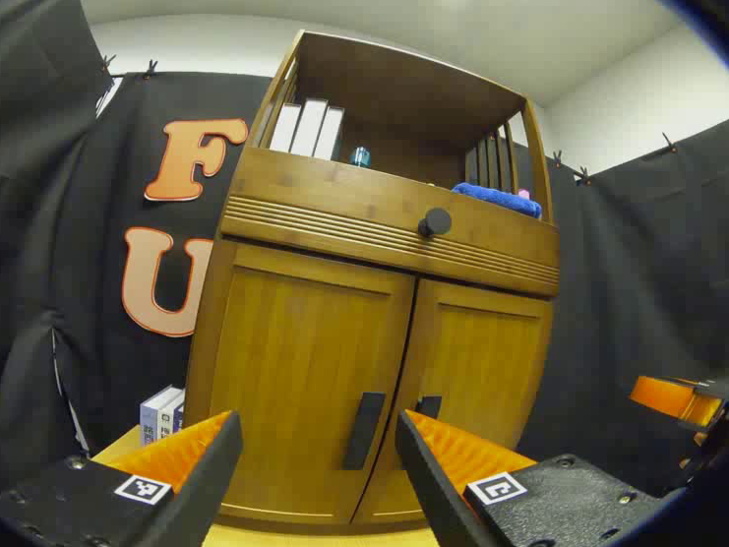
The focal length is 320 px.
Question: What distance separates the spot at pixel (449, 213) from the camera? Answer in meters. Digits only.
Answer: 0.469

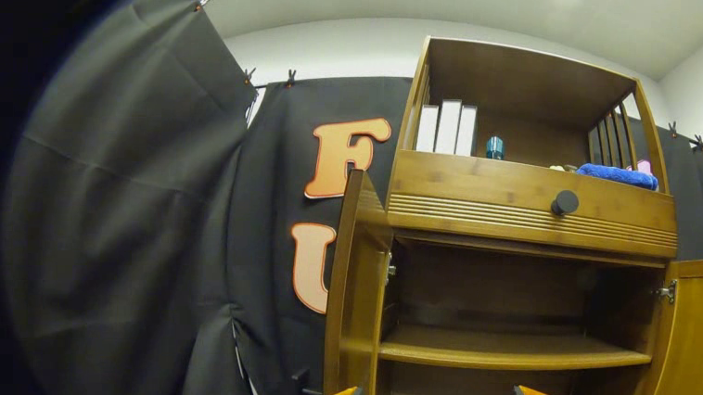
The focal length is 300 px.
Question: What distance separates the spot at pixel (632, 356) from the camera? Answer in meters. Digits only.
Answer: 0.289

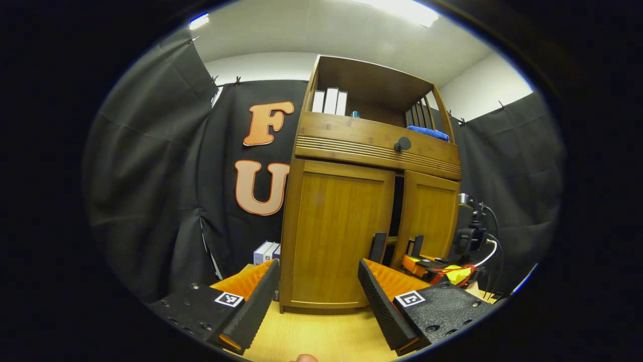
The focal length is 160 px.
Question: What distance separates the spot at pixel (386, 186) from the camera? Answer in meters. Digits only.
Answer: 0.405

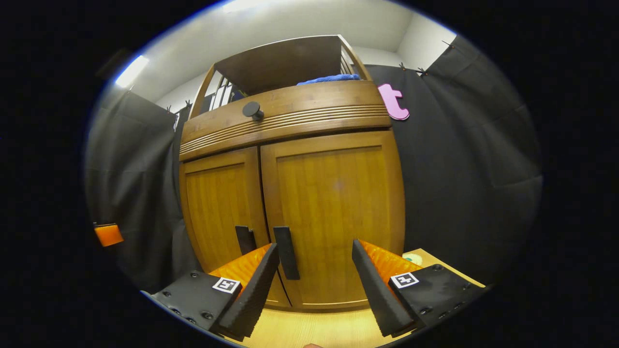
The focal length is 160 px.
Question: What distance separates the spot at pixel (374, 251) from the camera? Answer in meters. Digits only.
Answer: 0.116

